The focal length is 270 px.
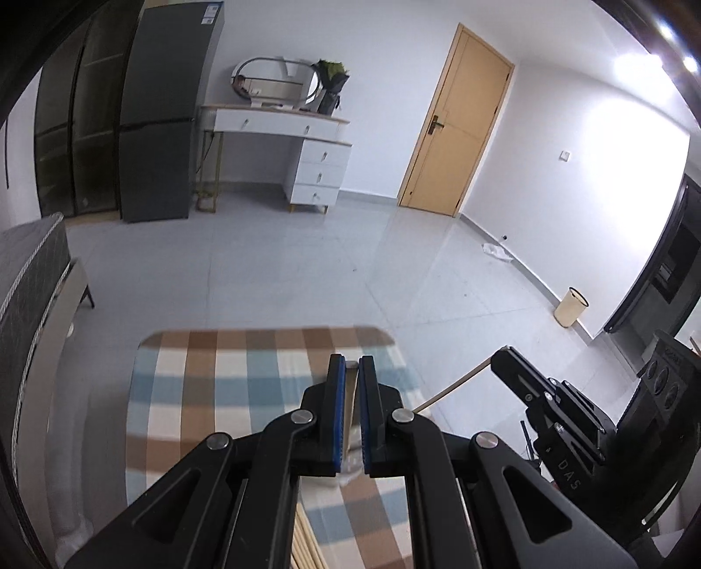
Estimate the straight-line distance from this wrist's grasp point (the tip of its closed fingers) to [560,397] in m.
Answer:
0.17

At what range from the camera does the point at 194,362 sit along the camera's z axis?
0.45m

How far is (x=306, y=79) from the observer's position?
146.9cm

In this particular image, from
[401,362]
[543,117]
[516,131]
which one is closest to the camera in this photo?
[401,362]

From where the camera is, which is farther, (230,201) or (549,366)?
(230,201)

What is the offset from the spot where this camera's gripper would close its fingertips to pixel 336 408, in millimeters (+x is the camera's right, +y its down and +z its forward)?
(-4, 0, -49)

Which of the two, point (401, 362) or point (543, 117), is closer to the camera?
point (401, 362)

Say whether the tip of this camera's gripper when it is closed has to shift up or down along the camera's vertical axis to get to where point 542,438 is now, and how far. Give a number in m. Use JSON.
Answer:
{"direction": "down", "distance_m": 0.042}

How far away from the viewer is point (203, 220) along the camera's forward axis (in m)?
1.49

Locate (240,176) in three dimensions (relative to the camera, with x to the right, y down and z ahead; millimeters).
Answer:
(-876, -985, 1887)

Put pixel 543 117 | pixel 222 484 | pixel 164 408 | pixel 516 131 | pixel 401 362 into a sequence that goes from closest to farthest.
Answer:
pixel 222 484, pixel 164 408, pixel 401 362, pixel 543 117, pixel 516 131

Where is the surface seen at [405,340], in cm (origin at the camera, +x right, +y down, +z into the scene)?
(25.1, 18.7, 117.6)

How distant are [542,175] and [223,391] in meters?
2.96

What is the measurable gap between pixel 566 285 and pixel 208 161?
321.7cm

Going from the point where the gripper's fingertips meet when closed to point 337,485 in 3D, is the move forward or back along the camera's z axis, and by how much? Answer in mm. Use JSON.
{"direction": "forward", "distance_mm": 227}

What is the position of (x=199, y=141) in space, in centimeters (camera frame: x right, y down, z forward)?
(-104.3, -109.5, 143.4)

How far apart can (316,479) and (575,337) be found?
7.967 ft

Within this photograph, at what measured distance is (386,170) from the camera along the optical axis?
2.33 meters

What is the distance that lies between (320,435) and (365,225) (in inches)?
80.50

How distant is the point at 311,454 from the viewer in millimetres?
64

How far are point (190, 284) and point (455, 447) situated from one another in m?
1.25

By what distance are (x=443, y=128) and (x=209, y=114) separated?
6.924 ft

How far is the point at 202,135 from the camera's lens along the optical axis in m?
1.42

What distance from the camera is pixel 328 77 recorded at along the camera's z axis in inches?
56.06

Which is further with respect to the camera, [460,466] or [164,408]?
[164,408]

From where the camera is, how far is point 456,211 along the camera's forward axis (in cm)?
301.0

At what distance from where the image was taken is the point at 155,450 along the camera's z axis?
299mm
